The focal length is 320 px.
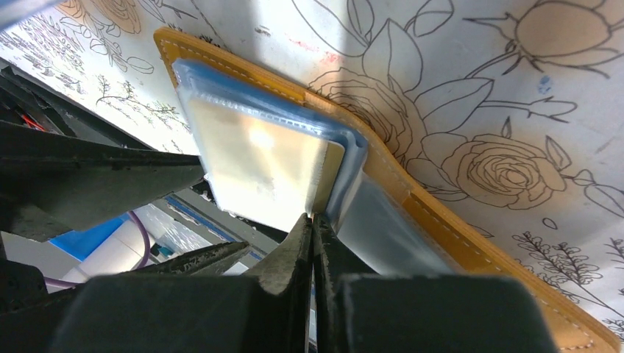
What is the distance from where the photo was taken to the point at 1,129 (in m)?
0.097

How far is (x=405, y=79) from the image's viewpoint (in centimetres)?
7.7

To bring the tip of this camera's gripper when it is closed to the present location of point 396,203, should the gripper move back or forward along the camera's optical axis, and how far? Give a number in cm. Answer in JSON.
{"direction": "back", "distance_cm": 5.5}

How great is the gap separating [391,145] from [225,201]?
96 millimetres

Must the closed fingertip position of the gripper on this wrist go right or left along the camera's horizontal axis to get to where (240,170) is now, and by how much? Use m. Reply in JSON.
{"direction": "left", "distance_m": 0.030}

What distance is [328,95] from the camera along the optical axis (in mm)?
95

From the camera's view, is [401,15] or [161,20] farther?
[161,20]

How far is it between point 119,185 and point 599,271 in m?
0.165

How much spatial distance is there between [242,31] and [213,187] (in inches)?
3.18

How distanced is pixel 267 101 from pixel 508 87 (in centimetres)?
6.4

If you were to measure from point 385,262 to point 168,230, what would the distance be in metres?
0.410

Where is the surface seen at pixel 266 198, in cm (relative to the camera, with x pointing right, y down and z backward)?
(-2.1, 0.8, -14.2)

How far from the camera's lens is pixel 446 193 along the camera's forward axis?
99mm

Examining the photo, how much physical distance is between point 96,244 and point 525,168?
80.9 centimetres

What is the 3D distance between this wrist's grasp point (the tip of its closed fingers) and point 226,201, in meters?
0.046

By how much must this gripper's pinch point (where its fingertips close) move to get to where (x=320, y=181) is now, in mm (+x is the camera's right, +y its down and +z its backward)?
(3, -18, 33)

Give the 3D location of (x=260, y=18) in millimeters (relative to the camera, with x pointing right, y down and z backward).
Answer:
(-15, -45, -87)

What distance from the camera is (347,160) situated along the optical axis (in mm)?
102

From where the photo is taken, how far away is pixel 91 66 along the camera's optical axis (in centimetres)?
17.6

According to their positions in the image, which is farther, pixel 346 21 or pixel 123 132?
pixel 123 132

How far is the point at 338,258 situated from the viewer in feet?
0.300

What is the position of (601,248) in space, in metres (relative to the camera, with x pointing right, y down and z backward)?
(0.075, 0.018, -0.082)

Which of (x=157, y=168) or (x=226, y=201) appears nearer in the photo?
(x=157, y=168)

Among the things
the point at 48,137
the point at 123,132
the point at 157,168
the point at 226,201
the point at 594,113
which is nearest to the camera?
the point at 594,113

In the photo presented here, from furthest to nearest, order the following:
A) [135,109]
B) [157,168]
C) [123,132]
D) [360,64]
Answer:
1. [123,132]
2. [135,109]
3. [157,168]
4. [360,64]

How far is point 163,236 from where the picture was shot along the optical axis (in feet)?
1.726

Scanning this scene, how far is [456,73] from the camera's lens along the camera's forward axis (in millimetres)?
69
